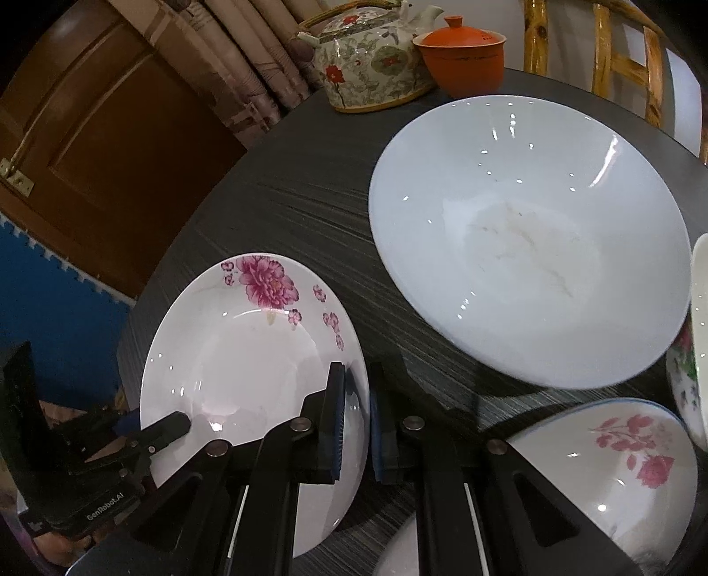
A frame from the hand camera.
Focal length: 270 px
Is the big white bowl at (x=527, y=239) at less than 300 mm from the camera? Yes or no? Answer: yes
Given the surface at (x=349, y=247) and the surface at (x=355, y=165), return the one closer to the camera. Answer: Checking the surface at (x=349, y=247) against the surface at (x=355, y=165), the one with less depth is the surface at (x=349, y=247).
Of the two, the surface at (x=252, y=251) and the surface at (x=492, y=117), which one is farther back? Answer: Comparing how far the surface at (x=252, y=251) and the surface at (x=492, y=117) are from the camera, the farther is the surface at (x=252, y=251).
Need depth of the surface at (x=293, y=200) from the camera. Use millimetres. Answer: The range from the camera to the surface at (x=293, y=200) is 215 mm.
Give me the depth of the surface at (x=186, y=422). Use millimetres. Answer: Seen from the camera, the surface at (x=186, y=422) lies at a depth of 155 mm.
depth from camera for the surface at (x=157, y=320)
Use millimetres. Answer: The surface at (x=157, y=320) lies at roughly 229 mm from the camera.
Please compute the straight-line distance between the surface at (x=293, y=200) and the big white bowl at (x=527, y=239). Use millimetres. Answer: The surface at (x=293, y=200) and the big white bowl at (x=527, y=239) sit about 180 mm from each other.
